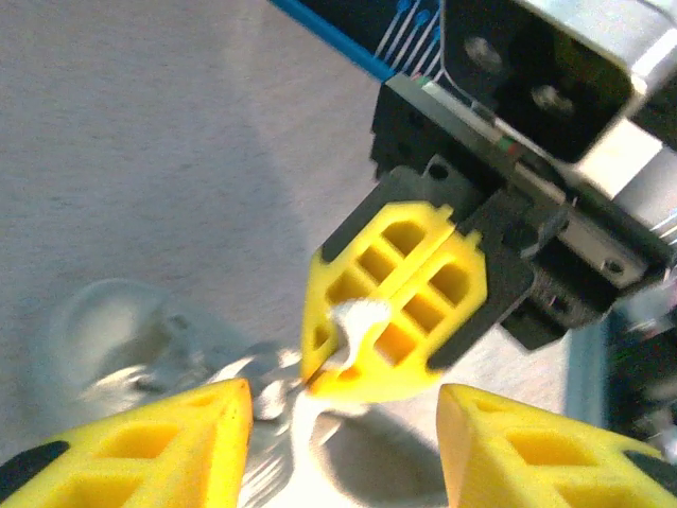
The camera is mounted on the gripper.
Prompt: Please compute the straight-line distance between the surface at (522,472) and the surface at (2,296). Report lengths in centimetres. Roughly is fine.
Response: Estimated: 30 cm.

Prompt: Camera-to-surface at (485,406) range? Report lengths in centimetres. Roughly is fine.
Response: Depth: 8 cm.

Prompt: What's the camera depth reading for the surface at (76,440)? Report lengths in centimetres. Roughly is fine.
Response: Estimated at 6 cm.

Prompt: Who's farther from the camera here, the surface at (531,197) or the surface at (2,296)?
Response: The surface at (2,296), it's more distant.

Prompt: I want to know how far the surface at (19,118) is from the camera. Report lengths in centimetres. Roughly is fine.
Response: Approximately 33 cm.

Prompt: Tell me how far it is between the surface at (485,406) and the surface at (531,197). Report lengths in centimetres. Roughly is fine.
Response: I'd say 7 cm.

